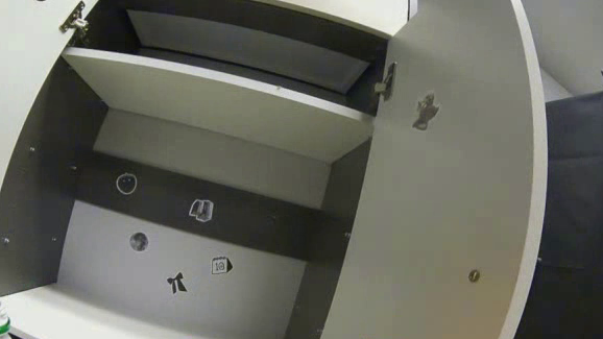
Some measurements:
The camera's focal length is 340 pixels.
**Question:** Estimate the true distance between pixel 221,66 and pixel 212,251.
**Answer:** About 44.0 centimetres.

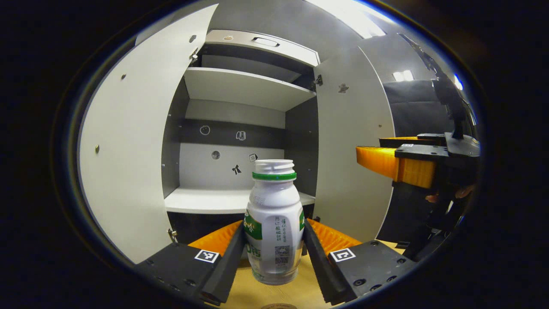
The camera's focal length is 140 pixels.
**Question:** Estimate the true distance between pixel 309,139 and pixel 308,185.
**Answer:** About 20.0 centimetres.

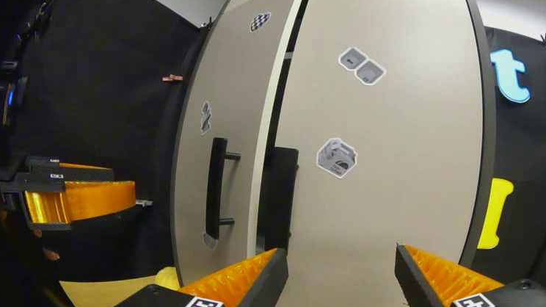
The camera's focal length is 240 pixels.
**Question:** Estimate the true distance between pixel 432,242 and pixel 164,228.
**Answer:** About 127.6 centimetres.

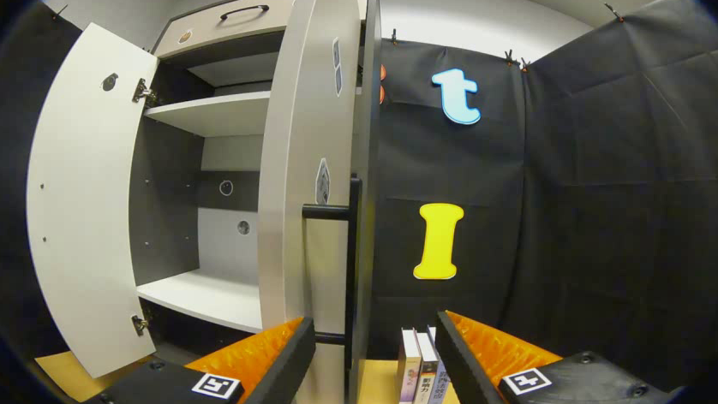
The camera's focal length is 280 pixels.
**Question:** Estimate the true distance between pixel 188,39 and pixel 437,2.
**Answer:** About 127.2 centimetres.

